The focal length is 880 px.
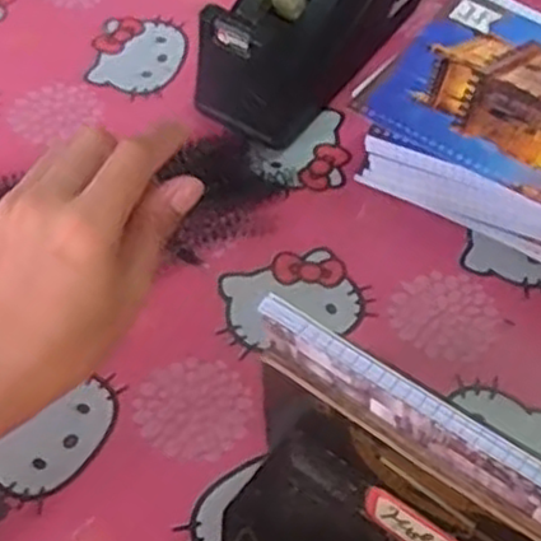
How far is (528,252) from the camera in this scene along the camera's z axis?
560 mm

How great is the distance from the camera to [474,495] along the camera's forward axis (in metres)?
0.349

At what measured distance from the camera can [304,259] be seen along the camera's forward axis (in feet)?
1.859

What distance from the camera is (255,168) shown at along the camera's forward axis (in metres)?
0.603

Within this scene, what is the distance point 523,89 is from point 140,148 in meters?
0.288

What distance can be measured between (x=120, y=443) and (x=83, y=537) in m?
0.055

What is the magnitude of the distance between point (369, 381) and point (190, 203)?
0.414ft

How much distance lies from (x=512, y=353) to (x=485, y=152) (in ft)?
0.407

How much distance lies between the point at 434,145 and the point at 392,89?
5.6 cm

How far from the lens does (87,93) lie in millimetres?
670

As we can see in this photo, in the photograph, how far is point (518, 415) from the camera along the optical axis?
0.496 m

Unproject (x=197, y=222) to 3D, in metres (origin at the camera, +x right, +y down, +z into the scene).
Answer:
(-0.047, -0.032, 0.577)

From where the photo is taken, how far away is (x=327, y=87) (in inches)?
24.69

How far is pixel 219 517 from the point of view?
18.44 inches

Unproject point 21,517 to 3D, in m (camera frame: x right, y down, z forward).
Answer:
(-0.133, 0.132, 0.477)

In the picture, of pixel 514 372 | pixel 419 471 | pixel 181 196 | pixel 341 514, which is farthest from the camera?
pixel 514 372

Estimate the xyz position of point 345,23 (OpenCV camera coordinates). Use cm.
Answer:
(5.3, -17.3, 61.4)

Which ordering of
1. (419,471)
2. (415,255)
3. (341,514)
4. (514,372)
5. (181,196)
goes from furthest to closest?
(415,255) > (514,372) > (341,514) > (181,196) > (419,471)

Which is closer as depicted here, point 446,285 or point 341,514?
point 341,514

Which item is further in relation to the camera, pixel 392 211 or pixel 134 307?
pixel 392 211

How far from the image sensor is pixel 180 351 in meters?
0.533

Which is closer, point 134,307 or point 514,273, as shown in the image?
point 134,307

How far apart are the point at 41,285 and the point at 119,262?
1.45 inches
